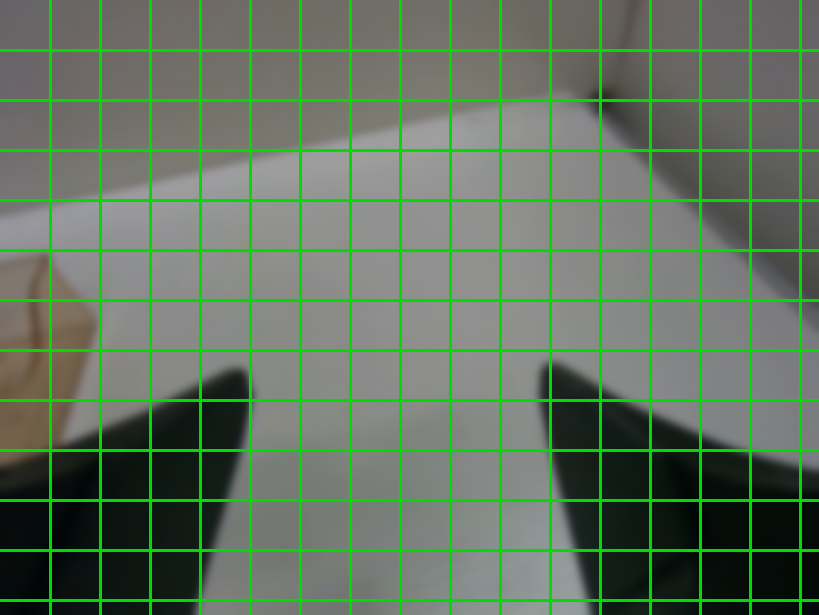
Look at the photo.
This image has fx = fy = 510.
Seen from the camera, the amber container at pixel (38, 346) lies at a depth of 36.4 cm.
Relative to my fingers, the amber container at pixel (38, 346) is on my left.
